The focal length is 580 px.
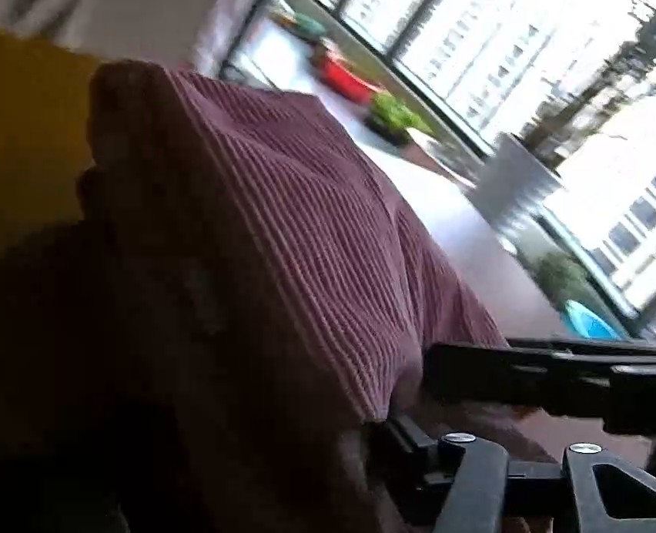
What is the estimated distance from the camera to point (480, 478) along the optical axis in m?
0.087

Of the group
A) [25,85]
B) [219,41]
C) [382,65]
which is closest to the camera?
[25,85]

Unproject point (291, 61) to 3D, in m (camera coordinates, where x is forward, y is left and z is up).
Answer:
(2.801, 0.173, 1.038)

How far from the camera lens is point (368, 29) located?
328.0cm

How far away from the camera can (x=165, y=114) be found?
14.2cm

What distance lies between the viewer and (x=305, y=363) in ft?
0.382

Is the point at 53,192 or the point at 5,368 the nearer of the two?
the point at 5,368

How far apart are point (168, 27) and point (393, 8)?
264.2 cm

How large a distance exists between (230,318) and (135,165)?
51 millimetres

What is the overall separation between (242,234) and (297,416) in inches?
1.63

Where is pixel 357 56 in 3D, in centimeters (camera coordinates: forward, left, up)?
(311.8, -18.1, 118.0)

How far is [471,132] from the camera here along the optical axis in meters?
2.660

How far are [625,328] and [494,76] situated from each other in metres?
1.337

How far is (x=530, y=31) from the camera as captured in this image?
2417mm

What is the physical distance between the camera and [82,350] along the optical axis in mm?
161

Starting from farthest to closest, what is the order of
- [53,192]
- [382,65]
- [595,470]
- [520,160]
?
[382,65] → [520,160] → [53,192] → [595,470]

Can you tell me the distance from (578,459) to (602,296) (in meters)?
2.136

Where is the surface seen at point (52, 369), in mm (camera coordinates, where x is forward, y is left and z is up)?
(149, 77, -29)

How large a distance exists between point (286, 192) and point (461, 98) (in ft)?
9.216

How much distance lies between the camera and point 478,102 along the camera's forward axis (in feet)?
8.738

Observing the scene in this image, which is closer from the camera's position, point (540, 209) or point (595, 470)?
point (595, 470)

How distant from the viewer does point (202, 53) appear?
3.006 ft

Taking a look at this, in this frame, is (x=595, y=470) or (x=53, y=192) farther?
(x=53, y=192)
